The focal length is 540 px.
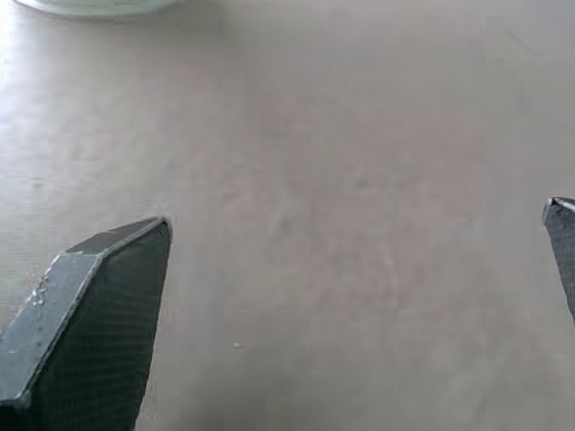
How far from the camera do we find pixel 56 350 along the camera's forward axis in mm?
64

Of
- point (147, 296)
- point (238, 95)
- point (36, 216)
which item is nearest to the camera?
point (147, 296)

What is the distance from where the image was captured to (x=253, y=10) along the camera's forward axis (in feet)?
0.685

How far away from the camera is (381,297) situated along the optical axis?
0.126 metres

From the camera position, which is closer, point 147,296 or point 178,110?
point 147,296

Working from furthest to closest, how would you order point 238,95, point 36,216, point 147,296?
1. point 238,95
2. point 36,216
3. point 147,296

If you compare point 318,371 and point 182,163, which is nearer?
point 318,371

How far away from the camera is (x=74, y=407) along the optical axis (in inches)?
2.61

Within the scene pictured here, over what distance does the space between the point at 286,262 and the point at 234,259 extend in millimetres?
12

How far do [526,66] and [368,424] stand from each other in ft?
0.510

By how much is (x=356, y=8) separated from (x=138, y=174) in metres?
0.125

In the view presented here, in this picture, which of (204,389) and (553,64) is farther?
(553,64)

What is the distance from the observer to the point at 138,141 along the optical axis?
15.2cm

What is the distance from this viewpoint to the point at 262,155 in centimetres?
15.3

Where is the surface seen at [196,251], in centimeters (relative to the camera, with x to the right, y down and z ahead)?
(-2.1, 0.8, 12.9)

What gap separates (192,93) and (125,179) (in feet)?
0.136

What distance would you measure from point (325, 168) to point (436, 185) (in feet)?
0.105

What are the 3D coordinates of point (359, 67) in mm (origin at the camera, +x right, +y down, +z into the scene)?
(25, -52, 188)

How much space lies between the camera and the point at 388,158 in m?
0.157

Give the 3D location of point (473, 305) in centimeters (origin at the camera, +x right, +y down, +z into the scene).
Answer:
(4.4, 2.1, 12.6)

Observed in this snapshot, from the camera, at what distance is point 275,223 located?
13.7 cm

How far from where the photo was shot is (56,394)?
6.3 centimetres

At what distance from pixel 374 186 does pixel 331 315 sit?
4.4 centimetres
